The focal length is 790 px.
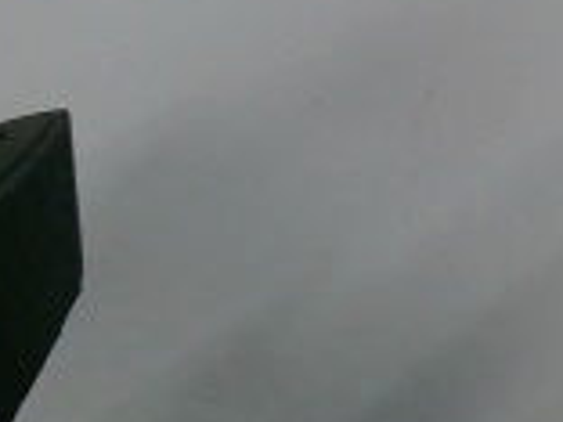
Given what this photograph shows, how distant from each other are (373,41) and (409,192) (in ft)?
0.109

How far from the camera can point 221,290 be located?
14.0 cm

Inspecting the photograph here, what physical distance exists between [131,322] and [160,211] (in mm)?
21

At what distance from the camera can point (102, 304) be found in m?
0.140

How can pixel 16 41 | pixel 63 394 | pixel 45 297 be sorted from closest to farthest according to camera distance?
pixel 45 297, pixel 63 394, pixel 16 41

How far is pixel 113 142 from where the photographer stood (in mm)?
151

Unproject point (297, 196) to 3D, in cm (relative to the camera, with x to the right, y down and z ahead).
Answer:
(0.3, -0.3, 14.5)

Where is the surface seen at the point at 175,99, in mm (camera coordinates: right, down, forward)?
(-21, -22, 153)

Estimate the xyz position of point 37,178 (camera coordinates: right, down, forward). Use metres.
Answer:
(-0.027, -0.004, 0.090)

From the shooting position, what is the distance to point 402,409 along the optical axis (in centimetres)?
13.1

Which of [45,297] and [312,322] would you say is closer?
[45,297]

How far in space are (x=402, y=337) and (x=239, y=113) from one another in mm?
52

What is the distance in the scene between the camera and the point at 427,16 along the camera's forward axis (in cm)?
15.7

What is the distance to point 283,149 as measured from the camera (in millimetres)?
148

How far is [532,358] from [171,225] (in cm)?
6.7

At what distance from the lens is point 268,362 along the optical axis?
135 millimetres

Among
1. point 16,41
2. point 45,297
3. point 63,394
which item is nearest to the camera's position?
point 45,297

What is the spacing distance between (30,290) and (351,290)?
0.063 metres

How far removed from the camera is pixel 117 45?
0.158m

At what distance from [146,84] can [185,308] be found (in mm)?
46

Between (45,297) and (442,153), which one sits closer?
(45,297)

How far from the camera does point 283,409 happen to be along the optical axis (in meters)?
0.132

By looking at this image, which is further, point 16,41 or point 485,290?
point 16,41
